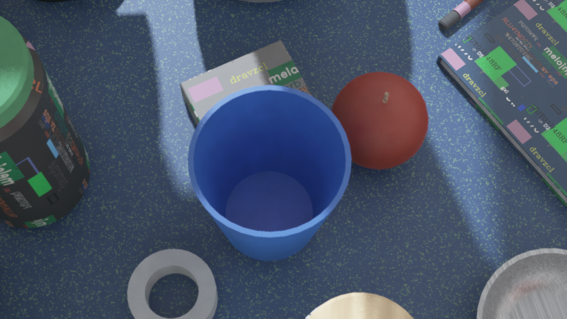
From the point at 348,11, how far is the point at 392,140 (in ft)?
0.426

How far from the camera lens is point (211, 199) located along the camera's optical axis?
505 millimetres

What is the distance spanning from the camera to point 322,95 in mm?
591

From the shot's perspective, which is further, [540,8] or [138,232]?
[540,8]

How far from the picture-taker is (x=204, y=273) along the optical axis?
0.525 m

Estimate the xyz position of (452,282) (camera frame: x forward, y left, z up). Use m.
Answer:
(0.545, -0.105, -0.077)

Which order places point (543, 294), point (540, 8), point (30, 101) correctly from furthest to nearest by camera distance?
point (540, 8), point (543, 294), point (30, 101)

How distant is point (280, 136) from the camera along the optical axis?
1.729 feet

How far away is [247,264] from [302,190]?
59 millimetres

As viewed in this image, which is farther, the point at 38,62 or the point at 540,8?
the point at 540,8

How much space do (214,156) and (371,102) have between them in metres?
0.101

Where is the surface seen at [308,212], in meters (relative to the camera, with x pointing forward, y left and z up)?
(0.556, -0.016, -0.034)

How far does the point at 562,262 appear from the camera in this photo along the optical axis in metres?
0.533

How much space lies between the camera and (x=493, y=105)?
1.898 ft

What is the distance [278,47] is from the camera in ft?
1.905

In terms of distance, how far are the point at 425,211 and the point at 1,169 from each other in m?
0.262

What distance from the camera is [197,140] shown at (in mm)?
475

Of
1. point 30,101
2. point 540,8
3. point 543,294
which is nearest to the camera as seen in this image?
point 30,101

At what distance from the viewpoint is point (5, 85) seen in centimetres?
42.1

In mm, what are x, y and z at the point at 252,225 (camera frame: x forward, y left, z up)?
(552, 19, -42)

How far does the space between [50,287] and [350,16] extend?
27.1 centimetres

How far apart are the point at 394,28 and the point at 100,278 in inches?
10.29

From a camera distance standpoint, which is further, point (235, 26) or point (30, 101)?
point (235, 26)
